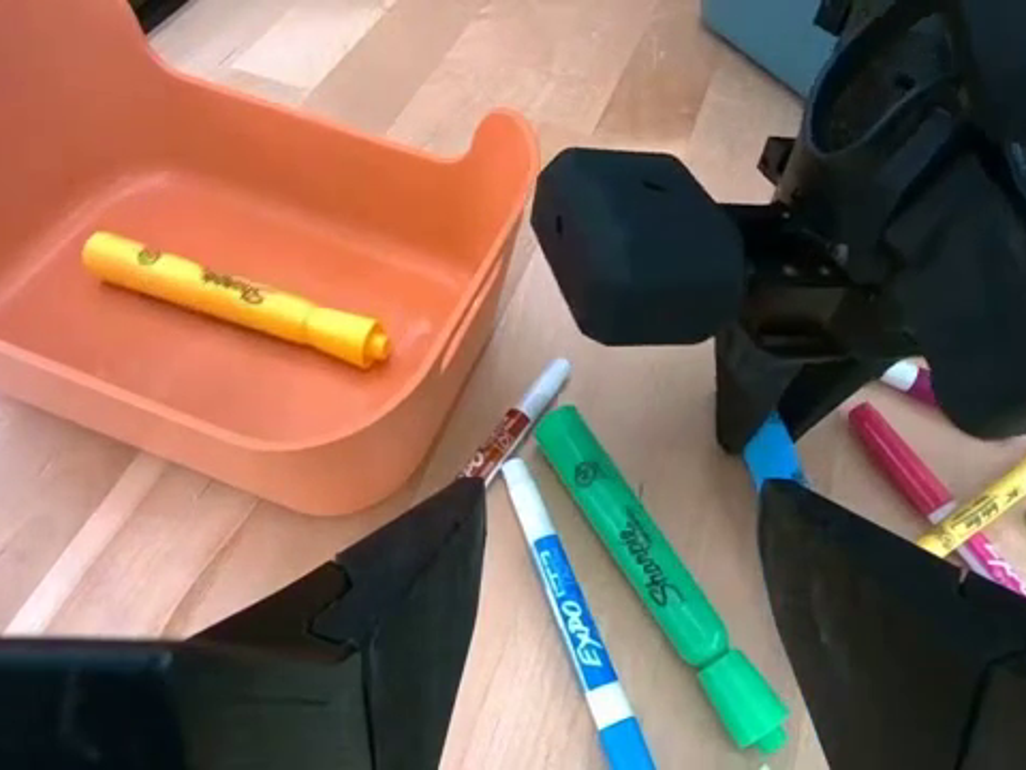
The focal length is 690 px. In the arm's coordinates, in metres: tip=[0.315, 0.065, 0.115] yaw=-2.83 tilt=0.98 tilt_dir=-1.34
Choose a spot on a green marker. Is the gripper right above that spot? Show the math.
Green marker: at (638, 565)
Spot straight below the gripper: (533, 690)
Offset right in the picture ≈ 0.031 m
Offset up in the picture ≈ 0.035 m
Picture right, in the arm's axes = (cos(yaw), sin(yaw)) = (cos(-2.83), sin(-2.83)) = (-0.952, -0.307)
Picture up, in the arm's axes = (-sin(yaw), cos(yaw)) = (0.307, -0.952)
Move = offset right · picture right + offset up · picture up = 0.031 · (-0.952, -0.307) + 0.035 · (0.307, -0.952) = (-0.019, -0.043) m
Target = tip + move = (0.315, 0.065) + (-0.019, -0.043) = (0.296, 0.022) m
Length of the move = √((-0.019)² + (-0.043)²) = 0.047 m
Lined up (within 0.02 m)? 0.047 ≥ 0.02, so no
